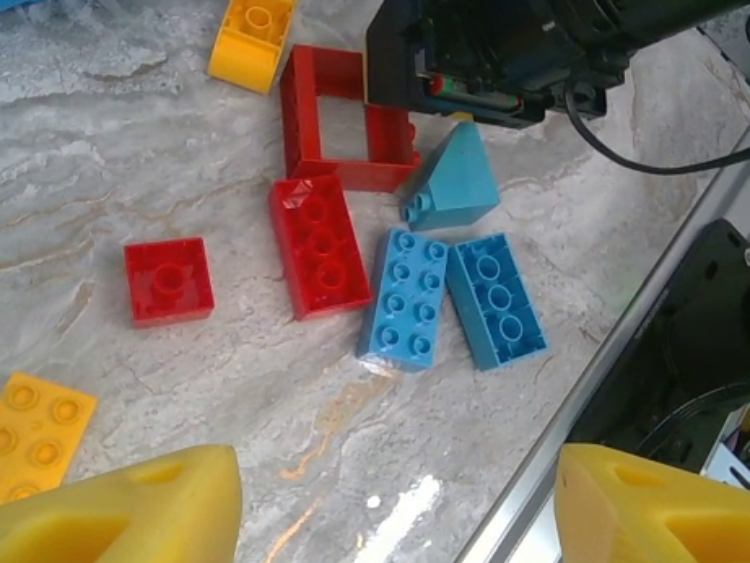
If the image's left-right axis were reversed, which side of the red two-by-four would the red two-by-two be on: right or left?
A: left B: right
B: right
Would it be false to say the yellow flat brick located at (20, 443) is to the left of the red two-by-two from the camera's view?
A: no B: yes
A: no
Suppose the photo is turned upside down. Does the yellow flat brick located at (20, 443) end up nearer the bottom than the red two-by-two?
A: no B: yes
A: no
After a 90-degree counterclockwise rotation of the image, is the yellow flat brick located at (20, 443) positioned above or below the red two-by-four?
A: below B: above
A: below
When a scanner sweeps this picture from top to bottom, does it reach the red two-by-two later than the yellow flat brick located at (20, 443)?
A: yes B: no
B: no
